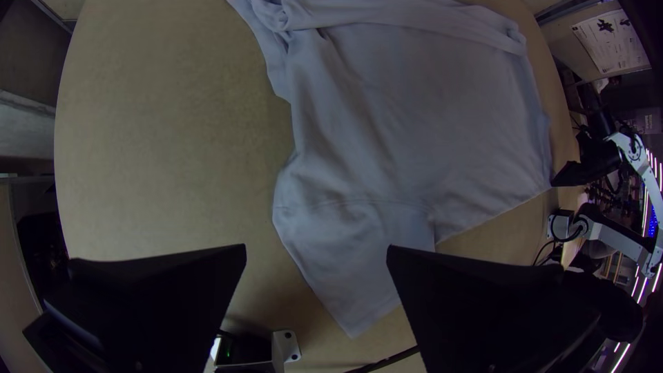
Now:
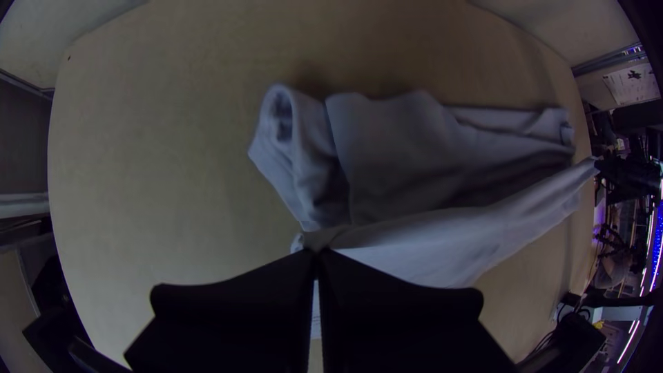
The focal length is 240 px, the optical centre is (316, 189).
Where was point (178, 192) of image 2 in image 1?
[172, 23]
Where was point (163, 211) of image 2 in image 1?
[158, 35]
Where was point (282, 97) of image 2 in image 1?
out of view
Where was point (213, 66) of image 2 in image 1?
out of view
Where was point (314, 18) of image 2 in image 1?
out of view
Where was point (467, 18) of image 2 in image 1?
out of view
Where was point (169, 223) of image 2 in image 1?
[160, 41]
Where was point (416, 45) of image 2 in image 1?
out of view
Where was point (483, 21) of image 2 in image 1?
out of view
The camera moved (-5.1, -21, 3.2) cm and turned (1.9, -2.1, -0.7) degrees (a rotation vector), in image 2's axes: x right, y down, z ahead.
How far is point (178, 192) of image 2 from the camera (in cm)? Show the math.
Same point in image 1: (172, 23)
Lens distortion: too large to triangulate
Depth ≈ 18.8 cm
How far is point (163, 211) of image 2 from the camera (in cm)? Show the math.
Same point in image 1: (158, 35)
Lens distortion: too large to triangulate
Depth ≈ 18.5 cm
